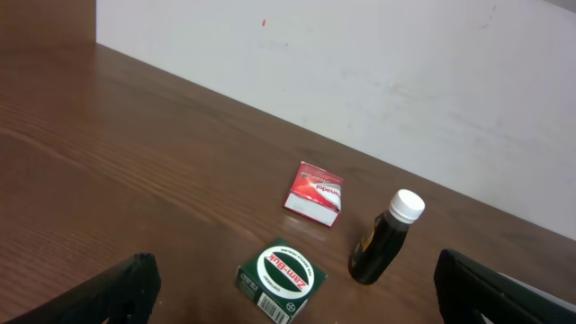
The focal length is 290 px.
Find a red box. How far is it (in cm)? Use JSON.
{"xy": [315, 194], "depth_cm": 37.2}
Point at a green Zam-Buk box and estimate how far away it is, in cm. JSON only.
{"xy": [279, 278], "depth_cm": 25.8}
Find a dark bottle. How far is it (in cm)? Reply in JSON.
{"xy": [376, 248], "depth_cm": 29.9}
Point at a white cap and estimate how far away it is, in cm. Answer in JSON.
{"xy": [407, 203], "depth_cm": 27.7}
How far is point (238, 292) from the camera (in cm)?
26.5
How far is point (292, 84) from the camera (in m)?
0.57
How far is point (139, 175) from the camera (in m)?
0.34
